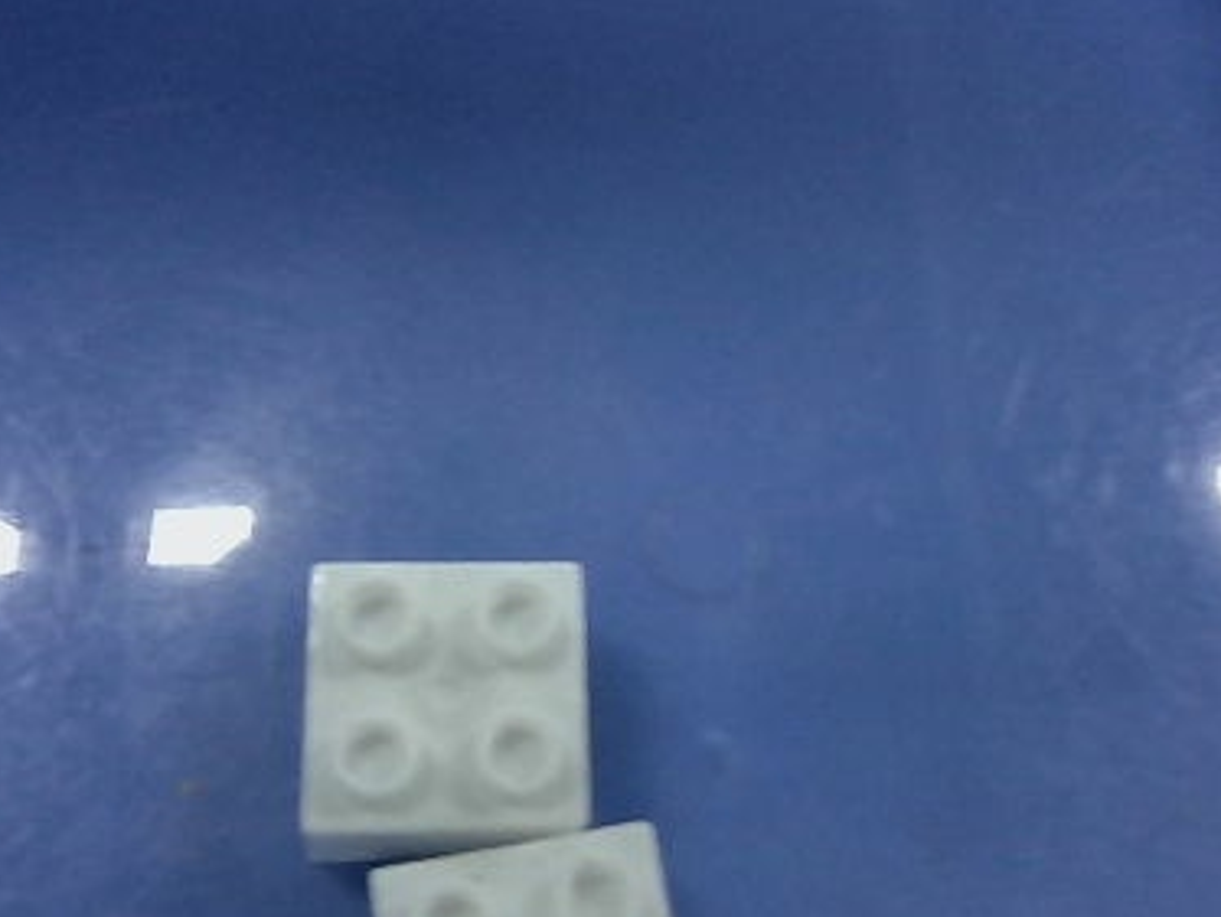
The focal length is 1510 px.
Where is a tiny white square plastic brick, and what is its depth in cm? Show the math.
Position in the image: (448, 696)
Endpoints: (445, 566), (445, 850)
Apparent size = 850 - 566 = 284 px
True size ≈ 3.3 cm
Depth = focal length × true size / apparent size = 1510 × 3.3 / 284 = 17.5 cm
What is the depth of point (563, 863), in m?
0.170
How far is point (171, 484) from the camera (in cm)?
20.0
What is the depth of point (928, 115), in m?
0.239
